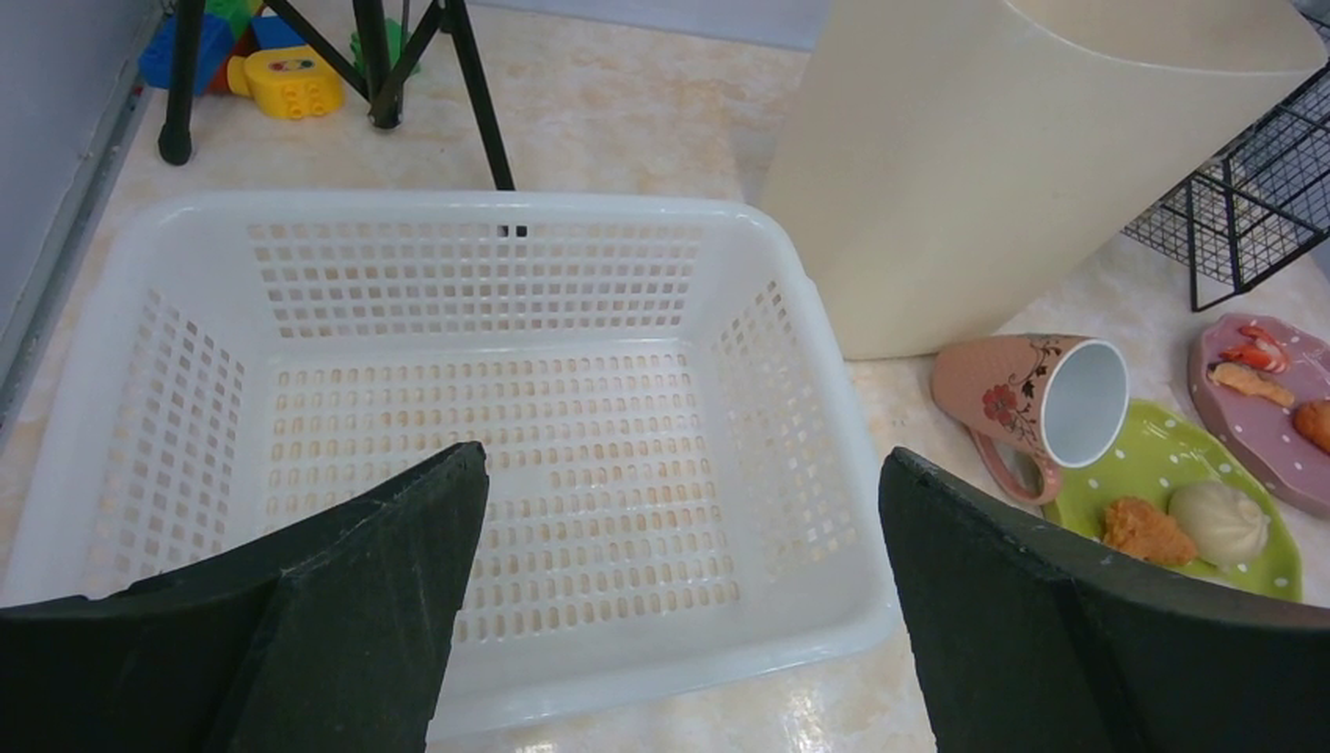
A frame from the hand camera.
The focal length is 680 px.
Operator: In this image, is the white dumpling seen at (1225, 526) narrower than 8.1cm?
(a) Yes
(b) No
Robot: a
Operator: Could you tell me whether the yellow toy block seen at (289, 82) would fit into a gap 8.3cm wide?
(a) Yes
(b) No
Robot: a
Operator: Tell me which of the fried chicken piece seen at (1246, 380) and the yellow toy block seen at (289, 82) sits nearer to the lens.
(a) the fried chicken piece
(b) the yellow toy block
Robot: b
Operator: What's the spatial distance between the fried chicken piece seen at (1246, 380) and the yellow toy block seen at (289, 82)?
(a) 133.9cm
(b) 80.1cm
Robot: b
